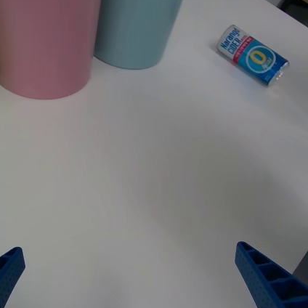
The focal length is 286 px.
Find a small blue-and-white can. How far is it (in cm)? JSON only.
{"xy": [254, 55], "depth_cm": 51.7}
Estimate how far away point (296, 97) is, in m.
0.544
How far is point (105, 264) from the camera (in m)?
0.297
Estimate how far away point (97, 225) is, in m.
0.316
